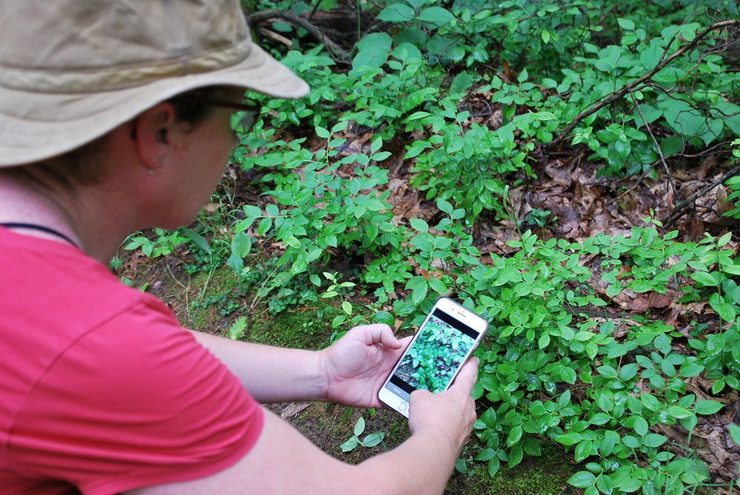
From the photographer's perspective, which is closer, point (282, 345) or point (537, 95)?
point (282, 345)

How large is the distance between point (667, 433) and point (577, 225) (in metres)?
1.40

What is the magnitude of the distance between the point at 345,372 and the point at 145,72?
126cm

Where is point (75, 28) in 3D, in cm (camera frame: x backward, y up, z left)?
(-108, 41, 55)

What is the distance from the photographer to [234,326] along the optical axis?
295 centimetres

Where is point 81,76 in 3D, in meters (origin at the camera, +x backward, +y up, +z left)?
(-1.09, 0.33, 0.55)

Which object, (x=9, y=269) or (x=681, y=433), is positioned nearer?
(x=9, y=269)

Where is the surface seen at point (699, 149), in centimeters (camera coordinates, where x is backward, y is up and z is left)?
(-361, 62, -207)

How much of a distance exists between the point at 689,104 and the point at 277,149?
2649 millimetres

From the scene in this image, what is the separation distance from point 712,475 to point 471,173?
182cm

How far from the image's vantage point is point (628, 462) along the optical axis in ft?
6.68

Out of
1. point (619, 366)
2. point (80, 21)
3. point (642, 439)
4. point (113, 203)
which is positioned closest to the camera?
point (80, 21)

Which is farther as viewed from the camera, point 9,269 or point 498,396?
point 498,396

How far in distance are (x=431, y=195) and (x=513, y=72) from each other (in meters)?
1.59

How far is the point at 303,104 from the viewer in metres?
4.00

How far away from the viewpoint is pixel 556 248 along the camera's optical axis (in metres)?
3.37

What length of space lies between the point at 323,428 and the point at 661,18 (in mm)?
4418

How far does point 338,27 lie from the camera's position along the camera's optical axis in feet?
17.6

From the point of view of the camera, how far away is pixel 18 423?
1.03 metres

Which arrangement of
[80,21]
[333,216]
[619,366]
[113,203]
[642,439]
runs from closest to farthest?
1. [80,21]
2. [113,203]
3. [642,439]
4. [619,366]
5. [333,216]

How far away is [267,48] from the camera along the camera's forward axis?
5.18m

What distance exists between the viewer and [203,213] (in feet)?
12.0

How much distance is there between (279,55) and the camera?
4992mm
